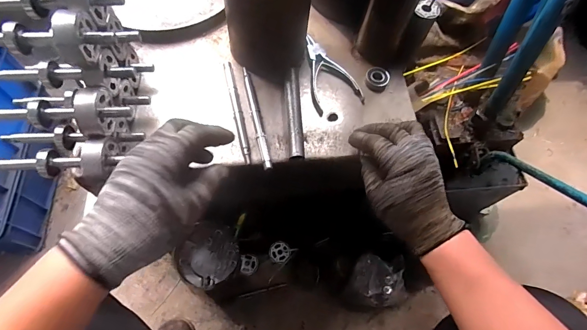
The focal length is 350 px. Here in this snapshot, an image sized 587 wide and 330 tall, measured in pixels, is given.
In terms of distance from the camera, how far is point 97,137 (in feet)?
1.197

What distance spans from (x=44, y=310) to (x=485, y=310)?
362 mm

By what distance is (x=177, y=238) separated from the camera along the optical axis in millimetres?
281

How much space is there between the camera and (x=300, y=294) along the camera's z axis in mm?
796

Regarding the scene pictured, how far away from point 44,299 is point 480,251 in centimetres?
38.4

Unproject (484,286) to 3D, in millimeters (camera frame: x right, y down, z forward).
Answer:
(181, 115, 329)

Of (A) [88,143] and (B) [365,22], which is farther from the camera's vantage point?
(B) [365,22]

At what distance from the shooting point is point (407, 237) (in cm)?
37.5

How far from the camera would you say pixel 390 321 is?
79.2 cm

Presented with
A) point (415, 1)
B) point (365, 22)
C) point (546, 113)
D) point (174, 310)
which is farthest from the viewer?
point (546, 113)

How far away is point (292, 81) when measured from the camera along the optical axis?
48.5cm

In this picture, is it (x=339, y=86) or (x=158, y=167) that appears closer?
(x=158, y=167)

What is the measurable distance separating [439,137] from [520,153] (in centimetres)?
58.5

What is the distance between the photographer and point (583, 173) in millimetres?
976

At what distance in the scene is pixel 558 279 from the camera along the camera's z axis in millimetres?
907

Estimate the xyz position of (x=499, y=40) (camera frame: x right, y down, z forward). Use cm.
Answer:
(30.5, -18.5, 51.8)

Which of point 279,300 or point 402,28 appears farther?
point 279,300

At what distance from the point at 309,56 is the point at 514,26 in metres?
0.292

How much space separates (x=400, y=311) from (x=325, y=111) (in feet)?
1.837

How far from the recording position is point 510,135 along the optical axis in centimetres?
60.4

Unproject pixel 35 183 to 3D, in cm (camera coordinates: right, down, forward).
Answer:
(-57.4, 4.1, 76.1)

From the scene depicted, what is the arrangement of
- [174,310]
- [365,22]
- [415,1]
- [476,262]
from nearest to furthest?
[476,262] < [415,1] < [365,22] < [174,310]

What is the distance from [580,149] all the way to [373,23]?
91.0 centimetres
